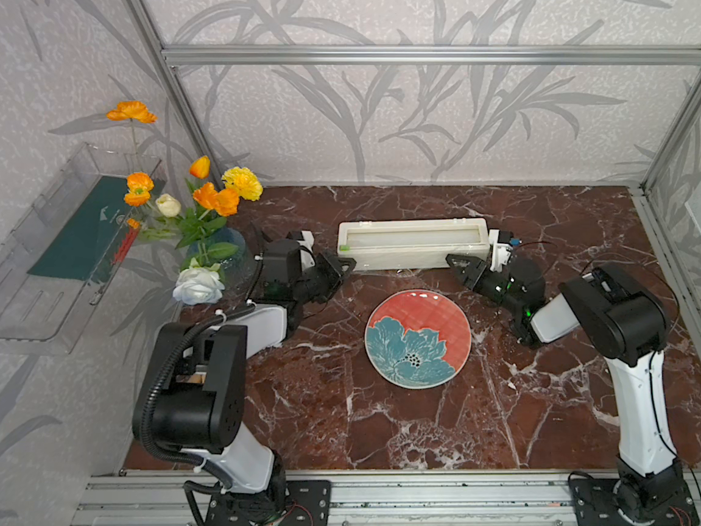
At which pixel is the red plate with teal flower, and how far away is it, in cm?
(416, 339), 93.4 cm
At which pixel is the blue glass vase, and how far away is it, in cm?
(226, 248), 80.4 cm
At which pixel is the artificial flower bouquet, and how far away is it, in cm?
(200, 283), 71.0 cm
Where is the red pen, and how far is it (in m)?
(131, 236), 0.714 m
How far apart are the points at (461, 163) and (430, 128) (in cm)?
14.5
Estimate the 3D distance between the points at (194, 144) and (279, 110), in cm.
23.8
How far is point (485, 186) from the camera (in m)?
1.241
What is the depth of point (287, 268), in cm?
73.7
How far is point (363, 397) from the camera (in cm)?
87.0
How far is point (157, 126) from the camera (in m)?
0.981
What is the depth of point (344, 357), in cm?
91.9
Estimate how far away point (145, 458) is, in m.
0.809
